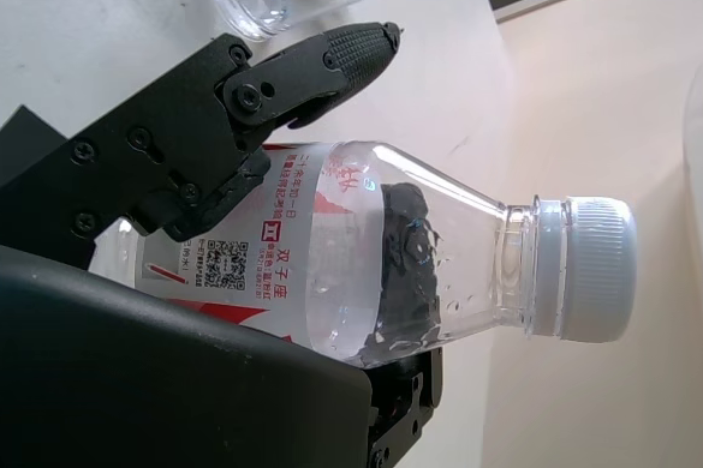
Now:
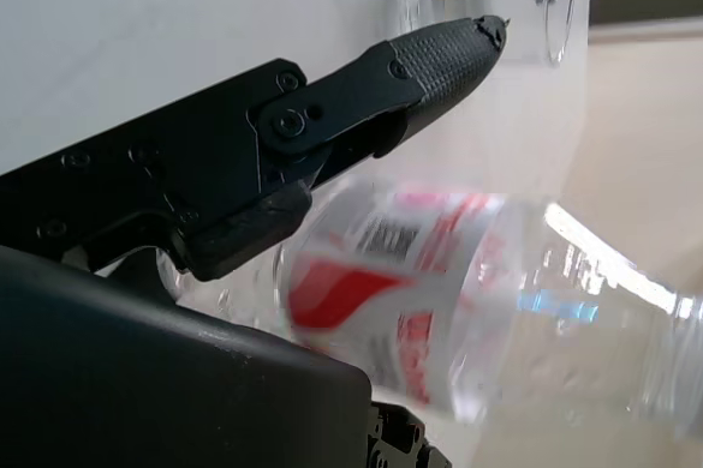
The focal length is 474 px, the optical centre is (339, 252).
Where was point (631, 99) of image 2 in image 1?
[544, 62]
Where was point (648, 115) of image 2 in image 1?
[563, 72]
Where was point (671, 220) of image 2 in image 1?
[611, 163]
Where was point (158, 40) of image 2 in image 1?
out of view
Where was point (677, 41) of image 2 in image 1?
[571, 0]
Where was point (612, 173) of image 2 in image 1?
[544, 134]
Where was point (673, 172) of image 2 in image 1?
[601, 118]
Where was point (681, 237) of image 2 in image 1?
[625, 176]
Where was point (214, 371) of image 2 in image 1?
on the gripper
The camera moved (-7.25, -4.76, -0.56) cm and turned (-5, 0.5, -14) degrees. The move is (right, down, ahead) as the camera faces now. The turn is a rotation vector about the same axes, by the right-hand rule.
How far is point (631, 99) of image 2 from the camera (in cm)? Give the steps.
Match in image 1: (544, 62)
Lens distortion: small
Without the rotation = (544, 62) rotated by (5, -0.5, 14) degrees = (592, 71)
Shift in x = 592 - 631 = -39 px
Pixels from centre = 592 - 339 = 253 px
Depth = (focal length * move right - pixels from centre * move ahead) / shift = (474 * (-7.25) - 253 * (-0.56)) / (-39) = (-3436.5 - (-141.68)) / (-39) = -3294.82 / (-39) = 84.5 cm
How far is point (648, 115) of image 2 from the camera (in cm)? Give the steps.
Match in image 1: (563, 72)
Lens distortion: small
Without the rotation = (563, 72) rotated by (5, -0.5, 14) degrees = (608, 86)
Shift in x = 608 - 648 = -40 px
Pixels from centre = 608 - 339 = 269 px
Depth = (focal length * move right - pixels from centre * move ahead) / shift = (474 * (-7.25) - 269 * (-0.56)) / (-40) = (-3436.5 - (-150.64)) / (-40) = -3285.86 / (-40) = 82.1 cm
